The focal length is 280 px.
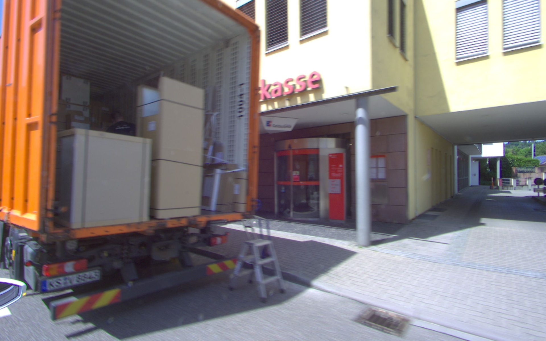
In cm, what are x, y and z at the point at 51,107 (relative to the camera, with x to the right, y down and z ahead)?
(-191, -57, 241)

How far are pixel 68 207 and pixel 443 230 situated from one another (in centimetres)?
786

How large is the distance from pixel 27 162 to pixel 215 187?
2.33 metres

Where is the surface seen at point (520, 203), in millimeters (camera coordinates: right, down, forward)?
(12162, 1308, 13721)

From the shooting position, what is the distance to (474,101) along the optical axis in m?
7.76

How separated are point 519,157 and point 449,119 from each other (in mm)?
34886

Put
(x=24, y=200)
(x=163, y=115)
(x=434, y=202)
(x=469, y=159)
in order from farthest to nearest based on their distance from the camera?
(x=469, y=159) > (x=434, y=202) > (x=163, y=115) > (x=24, y=200)

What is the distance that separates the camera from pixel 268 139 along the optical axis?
11.1 m

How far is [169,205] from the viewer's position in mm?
3332

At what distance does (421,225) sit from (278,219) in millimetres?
4228

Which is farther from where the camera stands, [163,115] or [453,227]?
[453,227]

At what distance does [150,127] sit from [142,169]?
68cm

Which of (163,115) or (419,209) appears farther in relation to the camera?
(419,209)

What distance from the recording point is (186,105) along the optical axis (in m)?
3.50

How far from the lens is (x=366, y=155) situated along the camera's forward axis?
582 cm

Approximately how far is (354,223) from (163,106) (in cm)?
661

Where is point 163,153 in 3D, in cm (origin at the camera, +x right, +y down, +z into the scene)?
(-129, -25, 327)

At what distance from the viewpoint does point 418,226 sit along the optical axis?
25.2 ft

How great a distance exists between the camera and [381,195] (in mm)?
8351

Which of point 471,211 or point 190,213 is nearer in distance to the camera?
point 190,213

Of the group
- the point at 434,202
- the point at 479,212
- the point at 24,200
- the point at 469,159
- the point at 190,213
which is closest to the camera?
the point at 24,200

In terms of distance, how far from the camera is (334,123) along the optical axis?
30.1ft

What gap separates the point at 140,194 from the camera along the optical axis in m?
3.07
